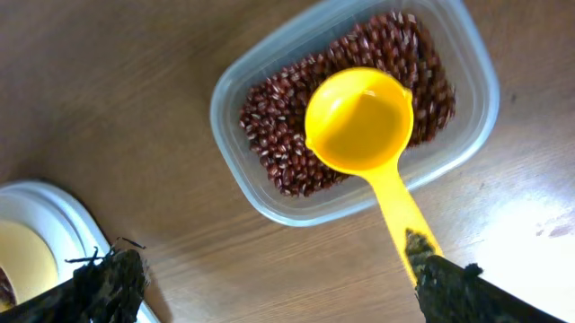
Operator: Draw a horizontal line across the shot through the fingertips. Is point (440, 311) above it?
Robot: no
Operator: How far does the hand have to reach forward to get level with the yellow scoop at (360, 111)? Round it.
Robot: about 11 cm
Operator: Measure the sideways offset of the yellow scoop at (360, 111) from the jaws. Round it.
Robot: 5 cm right
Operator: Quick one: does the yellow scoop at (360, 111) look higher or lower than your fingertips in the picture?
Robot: higher
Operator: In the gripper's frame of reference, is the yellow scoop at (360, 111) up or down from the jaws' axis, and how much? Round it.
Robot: 2 cm up
